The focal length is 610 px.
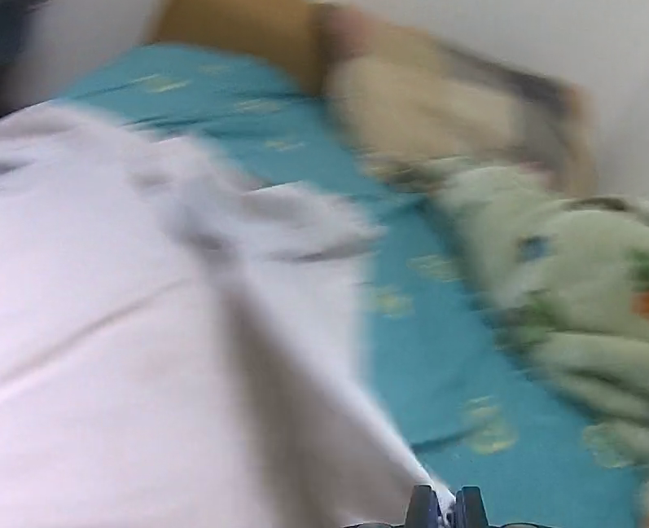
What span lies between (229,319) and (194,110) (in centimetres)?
46.1

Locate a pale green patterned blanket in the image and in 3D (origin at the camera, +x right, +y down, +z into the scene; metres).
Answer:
(637,319), at (0.366, 0.058, 0.646)

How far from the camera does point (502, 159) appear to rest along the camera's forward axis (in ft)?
3.29

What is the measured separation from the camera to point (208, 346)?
404 mm

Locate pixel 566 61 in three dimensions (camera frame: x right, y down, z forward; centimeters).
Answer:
(57.9, -52.9, 138.6)

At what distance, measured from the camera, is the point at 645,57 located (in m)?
1.37

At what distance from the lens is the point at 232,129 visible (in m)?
0.81

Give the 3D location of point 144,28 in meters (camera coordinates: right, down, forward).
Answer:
(-0.442, -0.560, 1.324)

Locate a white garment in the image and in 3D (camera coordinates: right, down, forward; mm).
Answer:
(59,343), at (-168, 43, 355)

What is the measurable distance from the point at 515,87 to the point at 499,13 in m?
0.24

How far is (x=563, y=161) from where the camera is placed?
4.121 ft

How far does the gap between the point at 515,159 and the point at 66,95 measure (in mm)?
737

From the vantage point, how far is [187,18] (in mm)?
1187

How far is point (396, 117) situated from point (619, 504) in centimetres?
77.9

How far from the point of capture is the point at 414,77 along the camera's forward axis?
1.12 metres

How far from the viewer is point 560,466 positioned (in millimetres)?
523

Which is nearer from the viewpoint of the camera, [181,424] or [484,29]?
[181,424]

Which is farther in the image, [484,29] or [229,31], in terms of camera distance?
[484,29]

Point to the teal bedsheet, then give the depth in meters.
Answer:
(441, 310), 0.676 meters

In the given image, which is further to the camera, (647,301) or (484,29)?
(484,29)
